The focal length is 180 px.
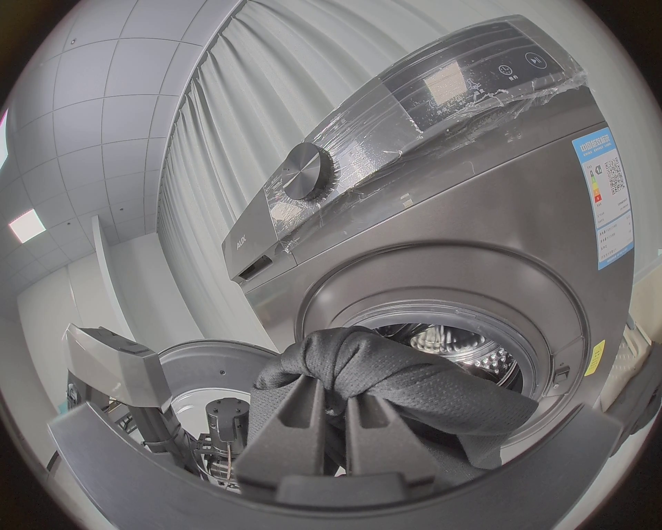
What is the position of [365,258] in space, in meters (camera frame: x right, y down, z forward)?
(0.036, -0.006, 0.187)

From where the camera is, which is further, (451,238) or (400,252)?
(400,252)

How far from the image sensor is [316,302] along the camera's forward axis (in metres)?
0.254

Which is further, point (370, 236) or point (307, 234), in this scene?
point (307, 234)

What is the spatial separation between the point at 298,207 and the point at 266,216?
0.215 feet

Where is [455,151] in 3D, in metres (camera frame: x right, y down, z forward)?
(0.092, -0.084, 0.102)

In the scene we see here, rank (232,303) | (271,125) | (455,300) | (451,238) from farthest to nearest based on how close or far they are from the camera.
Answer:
(232,303)
(271,125)
(455,300)
(451,238)

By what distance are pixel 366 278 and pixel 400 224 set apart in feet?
0.245

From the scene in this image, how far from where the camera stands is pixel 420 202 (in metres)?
0.132

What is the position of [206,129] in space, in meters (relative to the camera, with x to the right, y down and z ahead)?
(-1.009, -1.091, 1.042)

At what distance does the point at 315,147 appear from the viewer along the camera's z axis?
152 mm

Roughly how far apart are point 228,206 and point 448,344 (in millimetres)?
1421

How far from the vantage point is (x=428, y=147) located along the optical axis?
10.9 cm

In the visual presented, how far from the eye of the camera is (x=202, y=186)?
1.265m

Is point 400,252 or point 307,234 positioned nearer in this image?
point 400,252

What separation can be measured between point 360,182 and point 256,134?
104.7 centimetres

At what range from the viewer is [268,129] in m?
0.779

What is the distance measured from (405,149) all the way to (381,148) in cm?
2.0

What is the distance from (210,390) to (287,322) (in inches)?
7.79

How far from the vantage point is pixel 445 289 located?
15.6 cm

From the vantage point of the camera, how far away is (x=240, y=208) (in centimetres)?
104.0

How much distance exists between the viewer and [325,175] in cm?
15.6

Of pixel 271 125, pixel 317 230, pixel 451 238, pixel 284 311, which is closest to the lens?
pixel 451 238
